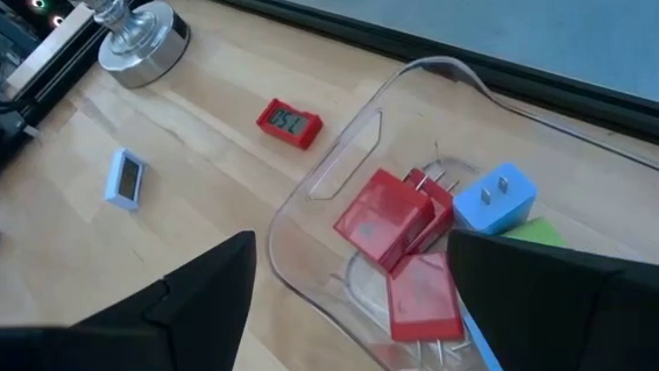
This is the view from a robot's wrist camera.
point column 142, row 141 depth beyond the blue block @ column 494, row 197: 22.4 cm.
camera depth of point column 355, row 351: 28.0 cm.
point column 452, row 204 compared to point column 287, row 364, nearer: Point column 452, row 204.
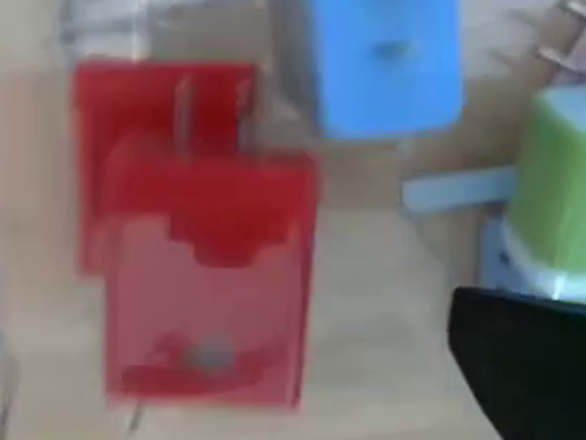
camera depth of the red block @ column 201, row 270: 14.2 cm.
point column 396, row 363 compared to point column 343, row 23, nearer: Point column 343, row 23.
